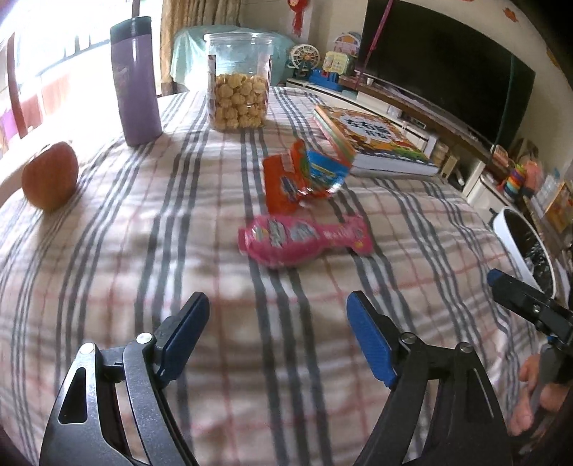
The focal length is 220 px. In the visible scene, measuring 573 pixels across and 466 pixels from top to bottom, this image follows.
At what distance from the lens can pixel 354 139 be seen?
0.26 m

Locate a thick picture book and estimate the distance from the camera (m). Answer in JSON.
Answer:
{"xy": [369, 140], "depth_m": 0.275}

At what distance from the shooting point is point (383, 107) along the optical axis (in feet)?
3.87

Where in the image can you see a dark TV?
(441, 72)

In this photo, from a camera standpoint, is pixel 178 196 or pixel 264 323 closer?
pixel 264 323

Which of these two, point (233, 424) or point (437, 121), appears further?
point (437, 121)

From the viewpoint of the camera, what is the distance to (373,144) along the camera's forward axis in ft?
0.87

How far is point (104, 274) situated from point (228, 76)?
27.1 centimetres

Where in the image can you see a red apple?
(50, 176)

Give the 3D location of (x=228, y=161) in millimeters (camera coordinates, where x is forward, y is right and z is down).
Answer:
(237, -66, -81)

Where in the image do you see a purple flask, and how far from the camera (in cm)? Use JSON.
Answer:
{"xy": [134, 83], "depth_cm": 18.8}

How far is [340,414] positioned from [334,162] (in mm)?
199

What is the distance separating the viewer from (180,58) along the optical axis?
1.36 m

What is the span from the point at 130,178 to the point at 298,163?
0.617 ft

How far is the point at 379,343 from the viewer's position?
0.07 meters

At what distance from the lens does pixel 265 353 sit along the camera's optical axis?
0.11 metres

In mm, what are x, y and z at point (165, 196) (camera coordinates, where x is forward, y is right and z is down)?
(190, -117, -36)

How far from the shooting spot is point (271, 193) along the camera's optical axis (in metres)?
0.18

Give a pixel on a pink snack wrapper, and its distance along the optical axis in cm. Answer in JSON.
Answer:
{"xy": [304, 240], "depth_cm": 15.6}

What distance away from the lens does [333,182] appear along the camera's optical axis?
19.5 cm

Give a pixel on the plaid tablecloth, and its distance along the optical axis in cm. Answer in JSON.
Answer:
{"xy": [143, 230], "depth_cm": 15.2}

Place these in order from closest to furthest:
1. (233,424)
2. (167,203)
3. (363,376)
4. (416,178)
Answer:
(233,424), (363,376), (167,203), (416,178)

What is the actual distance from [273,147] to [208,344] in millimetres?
236
